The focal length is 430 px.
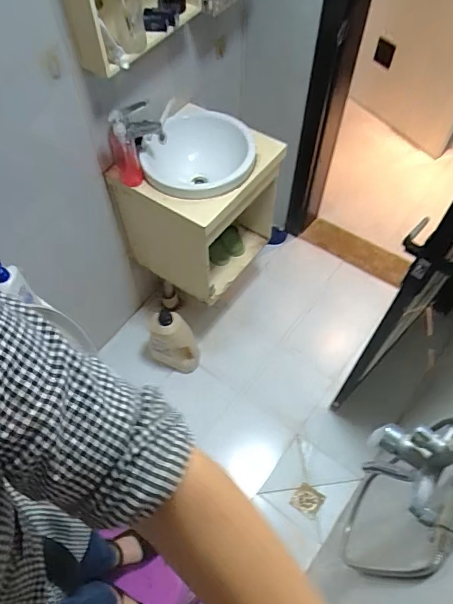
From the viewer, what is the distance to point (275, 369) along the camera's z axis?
1948 millimetres

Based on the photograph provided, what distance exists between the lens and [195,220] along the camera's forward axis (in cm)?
127.8

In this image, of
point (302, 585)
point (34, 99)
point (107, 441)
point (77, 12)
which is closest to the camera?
point (107, 441)

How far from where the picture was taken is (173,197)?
4.313ft

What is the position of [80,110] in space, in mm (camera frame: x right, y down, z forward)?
(-388, -500, 1178)

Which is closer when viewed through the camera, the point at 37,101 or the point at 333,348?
the point at 37,101

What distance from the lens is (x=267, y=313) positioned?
209.1 centimetres

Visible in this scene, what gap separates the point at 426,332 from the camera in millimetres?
2110

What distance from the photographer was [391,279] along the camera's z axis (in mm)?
2300

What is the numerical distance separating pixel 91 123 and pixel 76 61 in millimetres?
153

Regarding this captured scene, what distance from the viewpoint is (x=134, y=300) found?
1882 millimetres

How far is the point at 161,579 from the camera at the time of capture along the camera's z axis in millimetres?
1034

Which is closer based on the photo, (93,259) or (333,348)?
(93,259)

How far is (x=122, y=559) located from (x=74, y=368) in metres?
1.016

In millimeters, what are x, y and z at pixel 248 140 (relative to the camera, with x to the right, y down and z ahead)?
(63, -482, 1377)

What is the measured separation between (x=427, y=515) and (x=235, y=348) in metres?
1.419

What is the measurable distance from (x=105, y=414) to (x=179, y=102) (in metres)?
1.410

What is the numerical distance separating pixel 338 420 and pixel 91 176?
129.6cm

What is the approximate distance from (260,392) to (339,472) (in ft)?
1.520

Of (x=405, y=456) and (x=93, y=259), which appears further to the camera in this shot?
(x=93, y=259)

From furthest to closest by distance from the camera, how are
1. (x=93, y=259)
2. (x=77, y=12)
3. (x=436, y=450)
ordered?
(x=93, y=259) → (x=77, y=12) → (x=436, y=450)

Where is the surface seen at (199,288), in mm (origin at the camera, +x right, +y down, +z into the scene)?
(-100, -43, 1592)

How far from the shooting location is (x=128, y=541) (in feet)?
3.493
